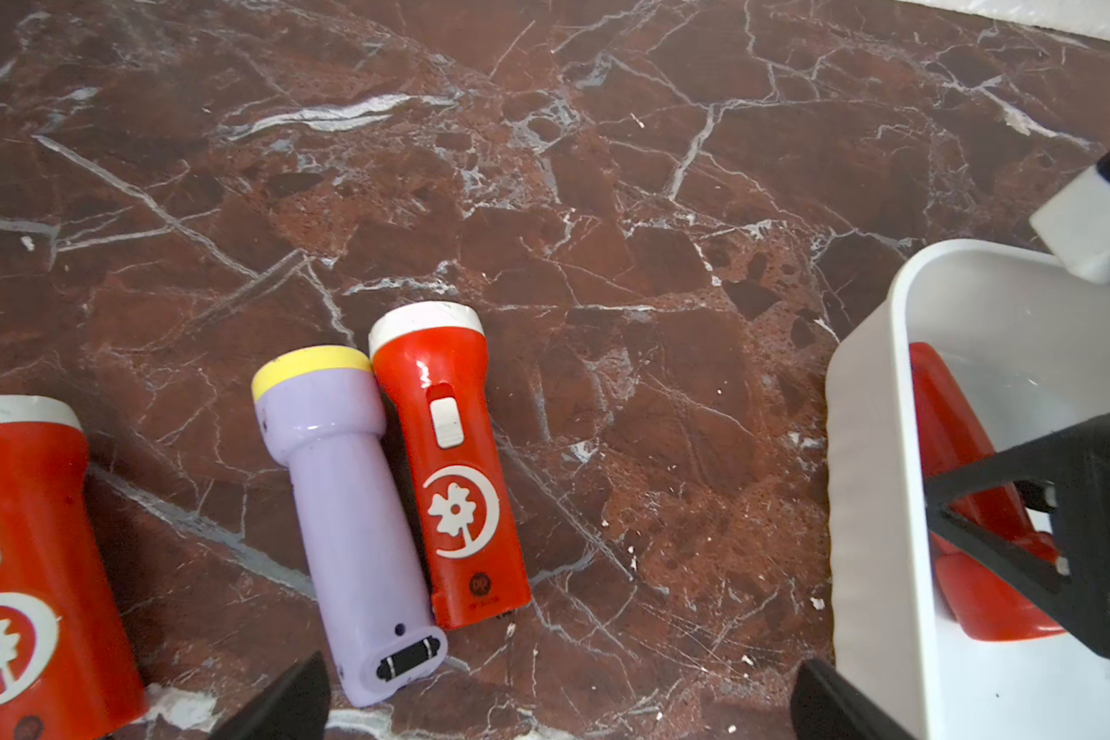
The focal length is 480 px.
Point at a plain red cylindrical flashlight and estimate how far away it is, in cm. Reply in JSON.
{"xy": [429, 351], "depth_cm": 18.8}
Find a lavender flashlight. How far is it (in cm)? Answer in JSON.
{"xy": [320, 411], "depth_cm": 17.7}
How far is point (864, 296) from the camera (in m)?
0.276
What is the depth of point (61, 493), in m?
0.174
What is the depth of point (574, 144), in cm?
28.7
